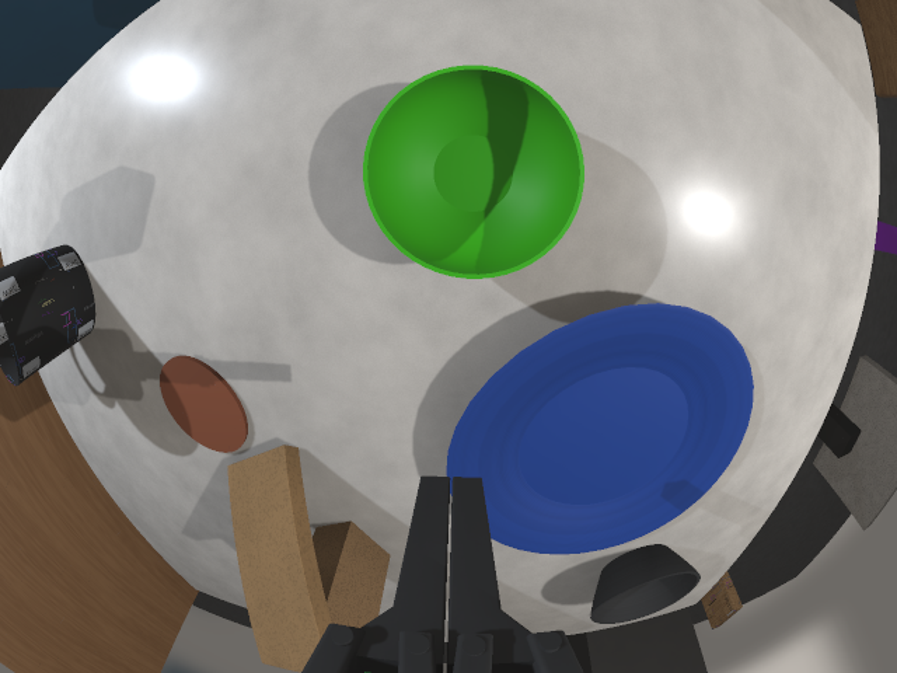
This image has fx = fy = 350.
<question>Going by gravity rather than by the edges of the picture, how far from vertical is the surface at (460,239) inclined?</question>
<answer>48 degrees</answer>
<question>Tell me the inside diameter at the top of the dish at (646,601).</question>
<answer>11 centimetres</answer>
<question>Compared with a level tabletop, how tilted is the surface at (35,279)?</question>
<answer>89 degrees</answer>
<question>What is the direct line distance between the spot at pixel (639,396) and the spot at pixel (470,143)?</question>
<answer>18 centimetres</answer>
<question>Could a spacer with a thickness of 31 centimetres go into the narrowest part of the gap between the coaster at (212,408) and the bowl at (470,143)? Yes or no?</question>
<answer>no</answer>
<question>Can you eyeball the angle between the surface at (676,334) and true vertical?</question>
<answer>65 degrees</answer>
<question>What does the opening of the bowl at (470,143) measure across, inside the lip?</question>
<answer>8 centimetres</answer>
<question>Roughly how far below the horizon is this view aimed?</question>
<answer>65 degrees</answer>
